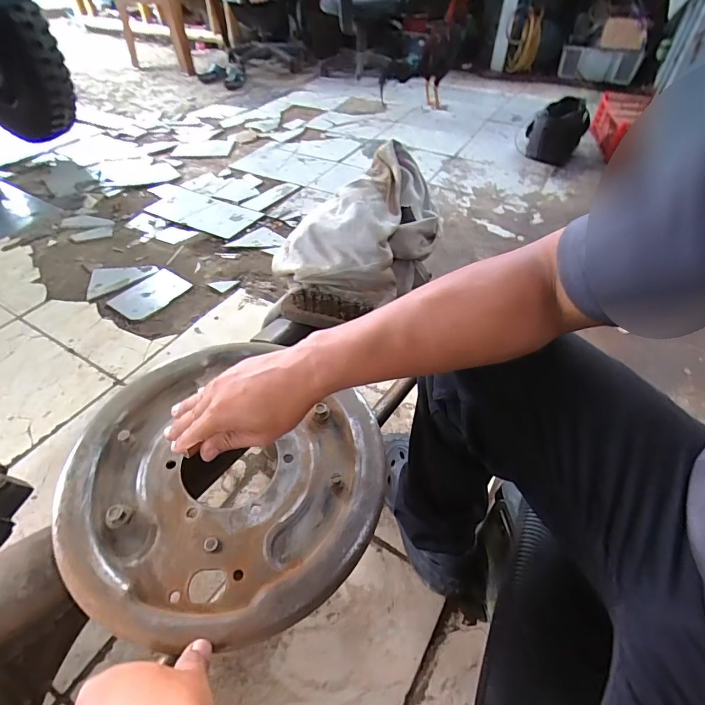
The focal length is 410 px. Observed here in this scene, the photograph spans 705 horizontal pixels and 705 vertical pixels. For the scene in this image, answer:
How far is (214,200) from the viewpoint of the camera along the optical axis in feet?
4.61

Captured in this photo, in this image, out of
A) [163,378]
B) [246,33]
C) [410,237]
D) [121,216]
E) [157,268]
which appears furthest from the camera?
[246,33]

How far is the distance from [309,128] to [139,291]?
1.09 meters

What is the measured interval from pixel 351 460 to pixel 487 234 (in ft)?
3.31

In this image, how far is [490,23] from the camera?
1.34 metres

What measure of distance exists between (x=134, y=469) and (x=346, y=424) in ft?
0.70

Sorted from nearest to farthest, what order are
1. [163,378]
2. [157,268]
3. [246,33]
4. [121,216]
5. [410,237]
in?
[163,378] → [410,237] → [157,268] → [121,216] → [246,33]

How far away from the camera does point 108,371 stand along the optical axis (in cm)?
92.3

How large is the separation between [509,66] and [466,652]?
6.002 feet

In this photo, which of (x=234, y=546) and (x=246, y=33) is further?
(x=246, y=33)

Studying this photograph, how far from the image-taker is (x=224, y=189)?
1.46 m

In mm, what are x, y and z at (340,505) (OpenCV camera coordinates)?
(-11, 146, 391)

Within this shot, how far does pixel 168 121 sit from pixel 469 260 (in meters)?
1.49

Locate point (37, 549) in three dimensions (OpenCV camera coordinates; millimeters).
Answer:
(-277, 173, 362)

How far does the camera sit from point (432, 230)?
56.4 centimetres

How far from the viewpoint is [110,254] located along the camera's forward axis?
1.19 meters

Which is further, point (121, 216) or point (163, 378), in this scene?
point (121, 216)

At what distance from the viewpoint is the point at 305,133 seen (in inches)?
68.12

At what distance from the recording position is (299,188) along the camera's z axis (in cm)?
145.9

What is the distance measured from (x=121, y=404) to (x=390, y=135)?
1.56 meters

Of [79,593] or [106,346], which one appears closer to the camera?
[79,593]

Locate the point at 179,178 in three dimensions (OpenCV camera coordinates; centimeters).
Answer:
(-62.3, -62.7, 148.5)

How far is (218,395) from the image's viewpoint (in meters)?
0.34
